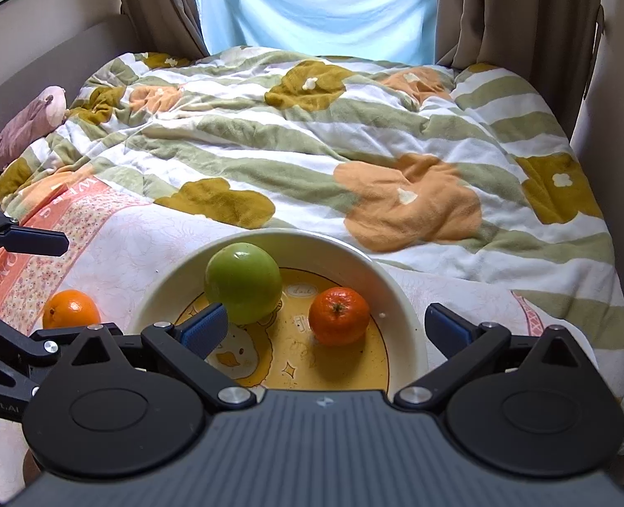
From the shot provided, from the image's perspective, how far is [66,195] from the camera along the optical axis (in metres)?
0.370

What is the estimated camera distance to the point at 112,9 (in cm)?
98.7

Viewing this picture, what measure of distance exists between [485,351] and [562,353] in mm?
27

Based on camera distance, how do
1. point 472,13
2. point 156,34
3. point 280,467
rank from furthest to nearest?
1. point 156,34
2. point 472,13
3. point 280,467

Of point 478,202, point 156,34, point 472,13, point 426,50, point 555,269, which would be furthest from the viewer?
point 156,34

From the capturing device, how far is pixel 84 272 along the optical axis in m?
0.273

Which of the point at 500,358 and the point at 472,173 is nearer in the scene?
the point at 500,358

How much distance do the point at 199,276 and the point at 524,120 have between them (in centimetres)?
83.0

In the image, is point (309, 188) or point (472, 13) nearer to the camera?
point (309, 188)

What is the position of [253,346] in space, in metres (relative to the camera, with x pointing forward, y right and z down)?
(0.210, -0.042, 0.066)

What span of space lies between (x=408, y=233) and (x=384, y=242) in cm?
4.5

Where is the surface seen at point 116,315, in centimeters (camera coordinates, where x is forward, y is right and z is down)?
(23.8, -17.9, 6.0)

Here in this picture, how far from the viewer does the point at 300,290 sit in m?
0.233

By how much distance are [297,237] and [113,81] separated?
133.2 cm

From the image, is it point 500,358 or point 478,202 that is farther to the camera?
point 478,202

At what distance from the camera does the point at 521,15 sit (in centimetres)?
56.5

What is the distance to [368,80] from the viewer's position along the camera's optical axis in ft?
2.278

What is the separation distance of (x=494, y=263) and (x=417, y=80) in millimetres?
663

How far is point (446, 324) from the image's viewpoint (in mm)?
110

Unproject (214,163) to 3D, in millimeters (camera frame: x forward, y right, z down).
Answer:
(681, -230, -210)

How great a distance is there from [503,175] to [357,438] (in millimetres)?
613

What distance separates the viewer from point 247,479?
3.8 cm

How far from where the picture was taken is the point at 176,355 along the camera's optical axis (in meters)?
0.075
